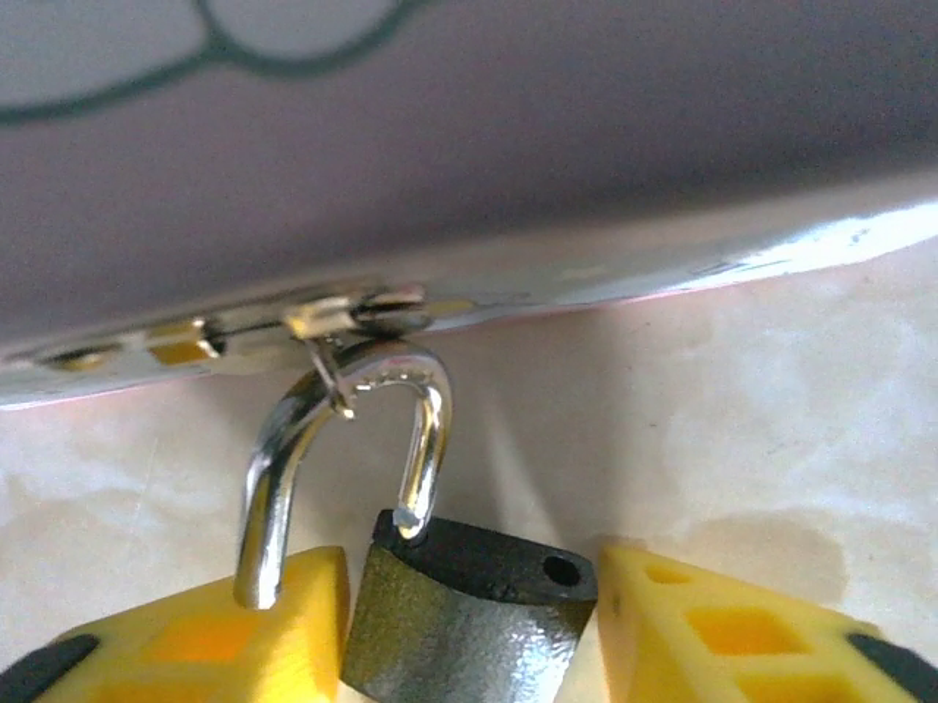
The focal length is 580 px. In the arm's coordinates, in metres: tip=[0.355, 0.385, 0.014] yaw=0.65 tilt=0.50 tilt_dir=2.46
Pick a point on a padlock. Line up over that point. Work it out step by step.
Padlock: pixel (462, 607)
Going straight down, the gripper lands at: (473, 575)
Error right in the image ≈ 0.000 m
Error up in the image ≈ 0.001 m
Image right, in the arm's axes = (cos(yaw), sin(yaw)) = (cos(0.65), sin(0.65)) = (0.796, 0.605)
Image up, in the arm's axes = (-sin(yaw), cos(yaw)) = (-0.605, 0.796)
Move = error right * image right + error up * image up = 0.000 * (0.796, 0.605) + 0.001 * (-0.605, 0.796) = (-0.001, 0.001) m
Goal = tip + move = (0.355, 0.385) + (-0.001, 0.001) = (0.354, 0.386) m
Length of the move = sqrt((-0.001)^2 + 0.001^2) = 0.001 m
Lined up before the move (within 0.02 m)? 0.001 < 0.02, so yes
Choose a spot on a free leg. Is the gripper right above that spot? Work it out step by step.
Free leg: pixel (261, 544)
Going straight down, the gripper lands at: (473, 575)
Error right in the image ≈ -0.018 m
Error up in the image ≈ 0.015 m
Image right, in the arm's axes = (cos(yaw), sin(yaw)) = (cos(0.65), sin(0.65)) = (0.796, 0.605)
Image up, in the arm's axes = (-sin(yaw), cos(yaw)) = (-0.605, 0.796)
Move = error right * image right + error up * image up = -0.018 * (0.796, 0.605) + 0.015 * (-0.605, 0.796) = (-0.023, 0.001) m
Goal = tip + move = (0.355, 0.385) + (-0.023, 0.001) = (0.332, 0.386) m
Length of the move = sqrt((-0.023)^2 + 0.001^2) = 0.023 m
Lined up (within 0.02 m)? 0.023 >= 0.02, so no
